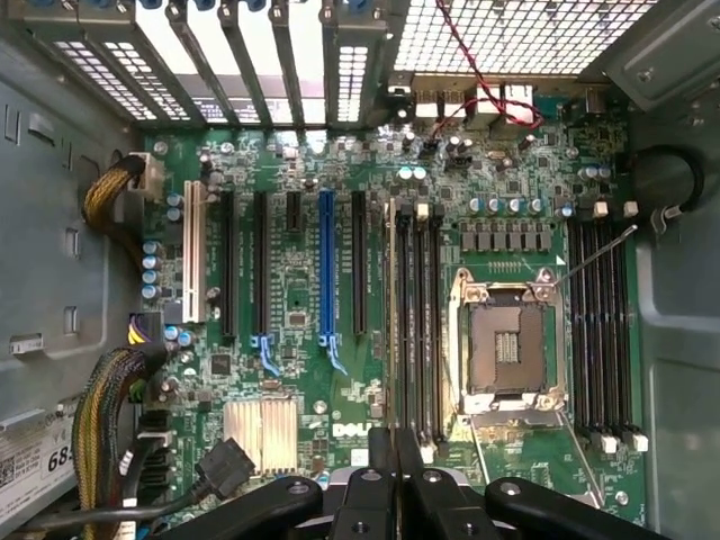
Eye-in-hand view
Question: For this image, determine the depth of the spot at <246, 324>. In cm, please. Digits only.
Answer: 28.2

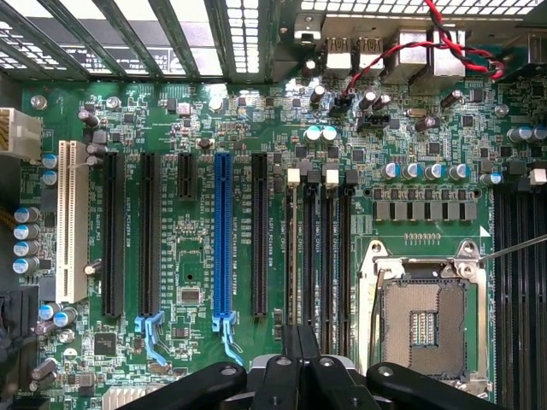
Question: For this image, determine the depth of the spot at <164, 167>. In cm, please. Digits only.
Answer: 19.5

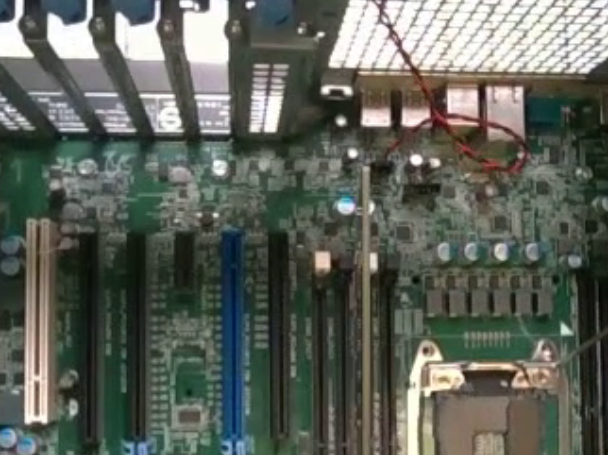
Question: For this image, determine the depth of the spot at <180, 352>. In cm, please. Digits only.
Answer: 32.9

